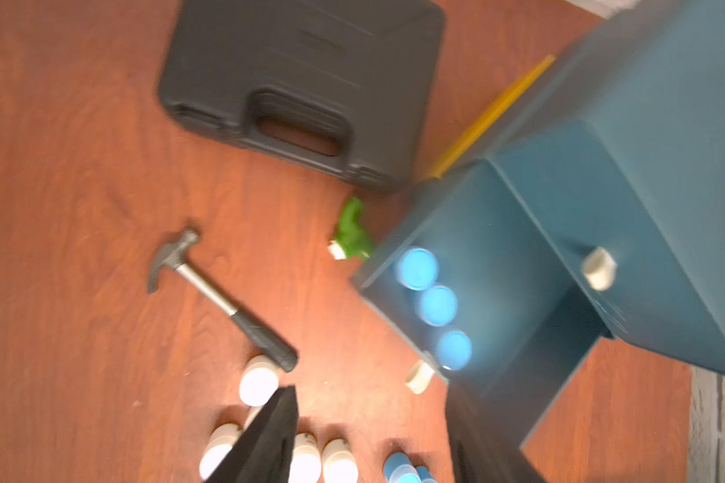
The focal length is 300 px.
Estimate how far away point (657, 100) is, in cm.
15.0
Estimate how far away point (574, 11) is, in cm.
45.3
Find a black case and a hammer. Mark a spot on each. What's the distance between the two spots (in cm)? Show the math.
Black case: at (305, 42), depth ≈ 27.2 cm
Hammer: at (170, 257), depth ≈ 28.3 cm
Offset across the image ≈ 22.8 cm
Depth offset = 28.3 - 27.2 = 1.1 cm
Total distance = √(offset across the image² + depth offset²) = √(22.8² + 1.1²) = 22.8 cm
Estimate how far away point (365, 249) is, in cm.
32.9
